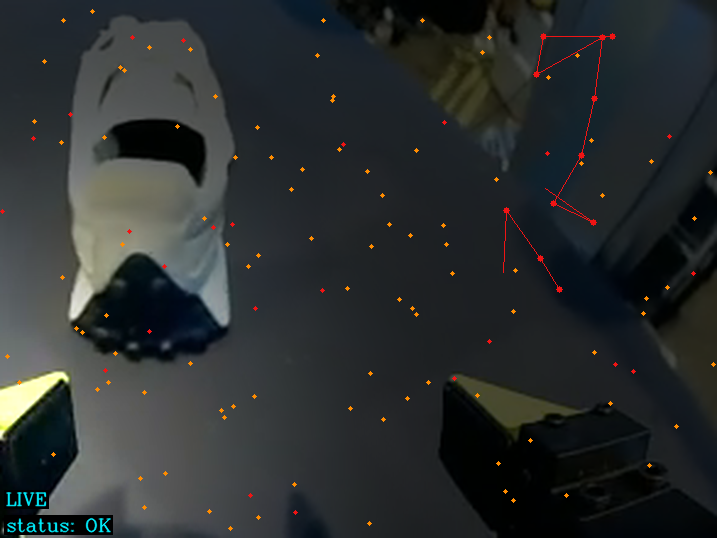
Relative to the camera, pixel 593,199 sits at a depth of 739mm.
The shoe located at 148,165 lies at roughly 202mm from the camera.
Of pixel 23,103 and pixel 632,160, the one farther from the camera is pixel 632,160.
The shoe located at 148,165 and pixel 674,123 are 689mm apart.
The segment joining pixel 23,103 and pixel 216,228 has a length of 269mm.
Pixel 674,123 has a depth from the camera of 608mm.
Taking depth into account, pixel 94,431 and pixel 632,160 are 728mm apart.
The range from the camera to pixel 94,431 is 239mm.
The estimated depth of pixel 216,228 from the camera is 264mm.
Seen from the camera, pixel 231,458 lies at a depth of 256mm.
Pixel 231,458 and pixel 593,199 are 675mm apart.
